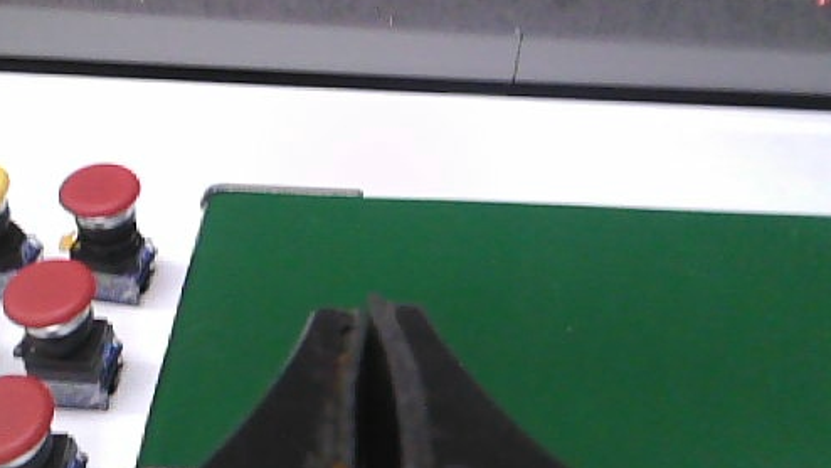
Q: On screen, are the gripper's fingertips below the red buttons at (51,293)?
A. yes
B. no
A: A
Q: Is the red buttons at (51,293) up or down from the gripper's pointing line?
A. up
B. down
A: B
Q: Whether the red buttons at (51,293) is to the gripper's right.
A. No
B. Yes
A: A
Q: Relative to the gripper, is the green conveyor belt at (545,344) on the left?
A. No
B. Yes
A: A
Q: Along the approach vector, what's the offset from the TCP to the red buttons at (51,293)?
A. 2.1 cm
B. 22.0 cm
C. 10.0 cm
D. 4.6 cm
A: B
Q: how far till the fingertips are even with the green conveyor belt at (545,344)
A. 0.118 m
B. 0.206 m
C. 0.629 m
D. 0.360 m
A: B
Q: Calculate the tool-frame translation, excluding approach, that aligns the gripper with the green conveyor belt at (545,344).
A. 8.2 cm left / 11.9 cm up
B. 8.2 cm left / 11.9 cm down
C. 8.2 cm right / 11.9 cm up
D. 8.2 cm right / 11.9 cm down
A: D
